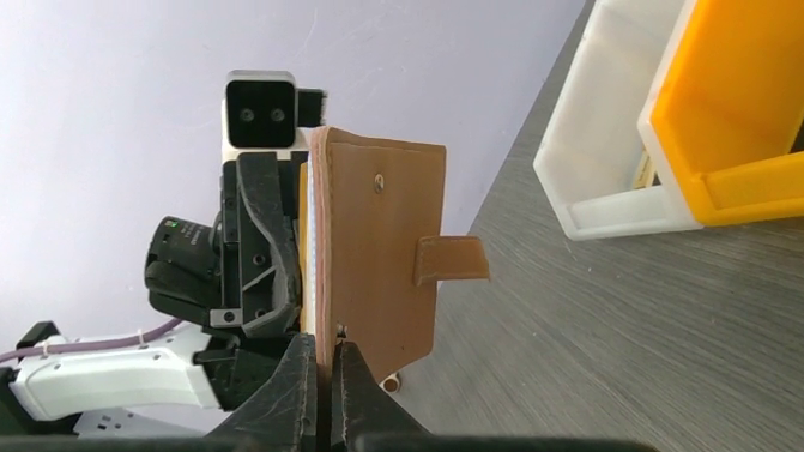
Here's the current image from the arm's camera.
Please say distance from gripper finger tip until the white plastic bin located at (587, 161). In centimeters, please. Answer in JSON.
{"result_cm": 32.2}

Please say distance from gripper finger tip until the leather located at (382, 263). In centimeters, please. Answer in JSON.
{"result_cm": 2.9}

